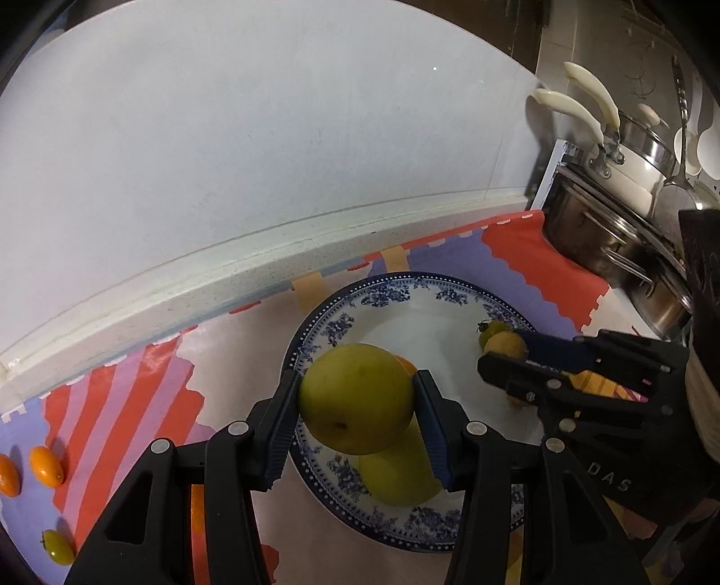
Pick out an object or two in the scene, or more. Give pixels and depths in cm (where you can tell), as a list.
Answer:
- small yellow tomato (58, 546)
- large yellow-green fruit (357, 398): 8.9 cm

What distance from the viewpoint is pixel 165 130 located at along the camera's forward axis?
103 millimetres

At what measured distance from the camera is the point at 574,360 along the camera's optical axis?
0.117 metres

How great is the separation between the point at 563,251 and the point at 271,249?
0.411m

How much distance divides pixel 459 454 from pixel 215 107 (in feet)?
0.638

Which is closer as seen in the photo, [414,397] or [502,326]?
[414,397]

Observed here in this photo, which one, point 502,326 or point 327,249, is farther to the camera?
point 327,249

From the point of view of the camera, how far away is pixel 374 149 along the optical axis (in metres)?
0.193

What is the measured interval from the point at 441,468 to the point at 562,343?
109mm

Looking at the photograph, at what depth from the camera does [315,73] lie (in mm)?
126

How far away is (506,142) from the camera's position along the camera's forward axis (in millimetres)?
268

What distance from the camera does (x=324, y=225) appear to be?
0.218m

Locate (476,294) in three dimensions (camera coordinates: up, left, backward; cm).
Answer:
(1.1, -10.8, -23.5)

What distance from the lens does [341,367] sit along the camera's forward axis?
0.095 m

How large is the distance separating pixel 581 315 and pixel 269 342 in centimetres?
34.1

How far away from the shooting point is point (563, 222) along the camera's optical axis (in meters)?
0.325

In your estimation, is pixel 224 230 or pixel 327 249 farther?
pixel 327 249

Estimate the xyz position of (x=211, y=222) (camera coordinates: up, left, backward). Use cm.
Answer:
(5.7, 9.8, -16.2)
